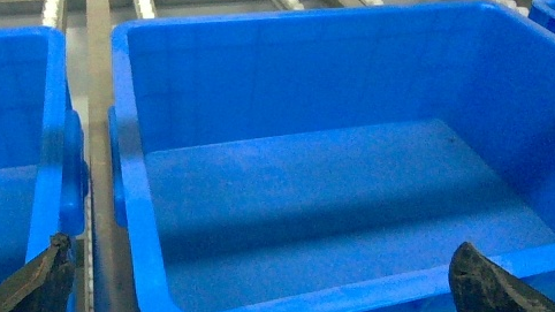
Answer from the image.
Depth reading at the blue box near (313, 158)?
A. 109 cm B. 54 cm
B.
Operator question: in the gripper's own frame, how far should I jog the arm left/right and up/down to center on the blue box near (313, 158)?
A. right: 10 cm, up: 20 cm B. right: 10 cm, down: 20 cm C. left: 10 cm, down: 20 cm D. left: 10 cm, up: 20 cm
B.
